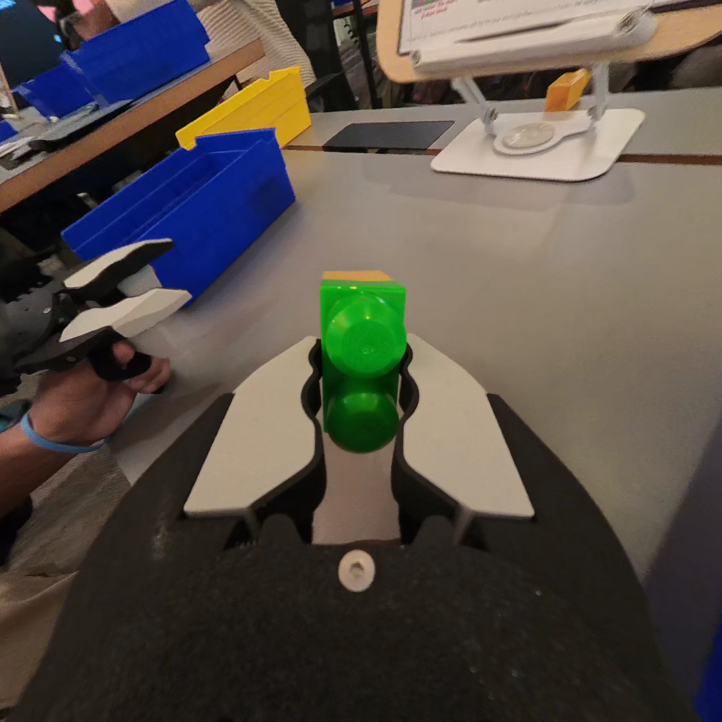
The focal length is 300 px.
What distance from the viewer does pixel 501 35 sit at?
29.2 centimetres

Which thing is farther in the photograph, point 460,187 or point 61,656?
point 460,187

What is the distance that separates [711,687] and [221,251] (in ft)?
1.826

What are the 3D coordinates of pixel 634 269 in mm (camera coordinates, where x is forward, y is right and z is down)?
(264, 238, -80)

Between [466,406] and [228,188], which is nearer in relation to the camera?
[466,406]

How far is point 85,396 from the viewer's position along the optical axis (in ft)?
0.860

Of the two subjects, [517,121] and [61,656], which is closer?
[61,656]

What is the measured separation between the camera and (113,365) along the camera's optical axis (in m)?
0.243

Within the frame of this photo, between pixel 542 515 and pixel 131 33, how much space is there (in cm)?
106.1

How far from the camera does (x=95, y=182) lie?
0.642 meters

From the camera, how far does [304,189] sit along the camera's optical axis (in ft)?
1.778

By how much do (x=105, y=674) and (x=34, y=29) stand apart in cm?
429.1

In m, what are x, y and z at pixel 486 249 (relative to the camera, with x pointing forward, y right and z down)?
(0.329, 0.136, -0.121)

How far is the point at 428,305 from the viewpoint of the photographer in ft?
1.007

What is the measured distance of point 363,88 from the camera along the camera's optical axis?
287.8 cm

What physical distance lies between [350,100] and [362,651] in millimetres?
1718

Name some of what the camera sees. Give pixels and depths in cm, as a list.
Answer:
- green block (361, 351): 9.7 cm
- matte grey table (527, 293): 28.1 cm

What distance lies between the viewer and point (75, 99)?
1066mm
